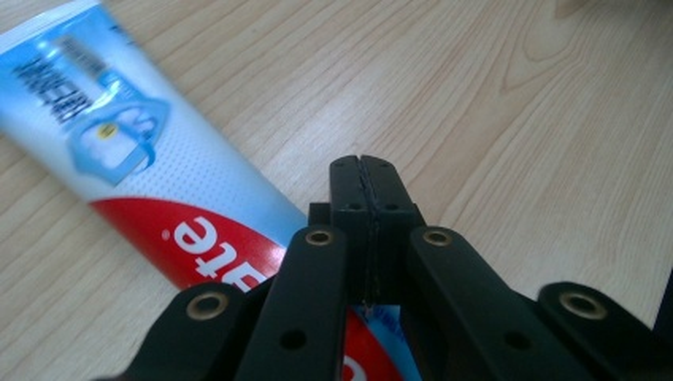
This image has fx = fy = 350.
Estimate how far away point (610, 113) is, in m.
0.172
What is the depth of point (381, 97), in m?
0.154
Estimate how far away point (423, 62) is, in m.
0.165
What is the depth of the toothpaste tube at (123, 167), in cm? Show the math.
True size ≈ 4.2 cm
Opposite edges: (87, 203), (189, 105)
Size in the image = sqrt((189 - 87)^2 + (203 - 105)^2) = 141 px
Depth = focal length * true size / size in the image = 350 * 4.2 / 141 = 10.4 cm
